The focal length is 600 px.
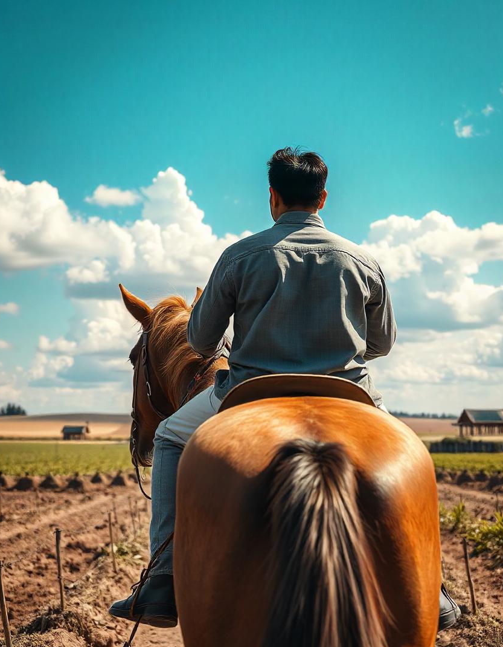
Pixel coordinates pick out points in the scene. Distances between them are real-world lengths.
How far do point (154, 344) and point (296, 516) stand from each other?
257 centimetres

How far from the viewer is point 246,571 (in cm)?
185

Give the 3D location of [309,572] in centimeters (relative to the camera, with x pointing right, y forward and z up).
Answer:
(17, 171, -71)

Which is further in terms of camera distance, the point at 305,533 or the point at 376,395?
the point at 376,395

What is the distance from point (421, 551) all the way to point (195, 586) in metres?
0.76

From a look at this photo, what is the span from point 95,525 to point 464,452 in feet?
212

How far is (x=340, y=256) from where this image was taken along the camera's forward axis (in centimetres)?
272

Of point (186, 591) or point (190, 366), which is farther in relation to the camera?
point (190, 366)

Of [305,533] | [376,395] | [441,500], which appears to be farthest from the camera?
[441,500]

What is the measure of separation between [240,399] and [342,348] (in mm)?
507

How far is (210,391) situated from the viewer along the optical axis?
3.05 meters

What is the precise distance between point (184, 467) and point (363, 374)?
101 centimetres

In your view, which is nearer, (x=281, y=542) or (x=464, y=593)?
(x=281, y=542)

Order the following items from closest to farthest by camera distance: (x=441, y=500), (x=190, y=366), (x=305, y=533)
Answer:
(x=305, y=533) < (x=190, y=366) < (x=441, y=500)

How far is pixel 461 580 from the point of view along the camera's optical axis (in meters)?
11.0

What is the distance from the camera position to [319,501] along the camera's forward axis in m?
1.80

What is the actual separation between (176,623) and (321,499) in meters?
1.61

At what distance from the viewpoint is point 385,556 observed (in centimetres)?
188

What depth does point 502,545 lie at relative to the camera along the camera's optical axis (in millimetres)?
13005

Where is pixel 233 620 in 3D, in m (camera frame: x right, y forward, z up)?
(-0.05, 1.86, -0.92)

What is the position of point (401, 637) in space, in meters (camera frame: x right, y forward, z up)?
(0.47, 1.88, -0.98)

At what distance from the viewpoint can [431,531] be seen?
83.1 inches

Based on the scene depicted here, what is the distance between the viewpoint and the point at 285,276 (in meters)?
2.65
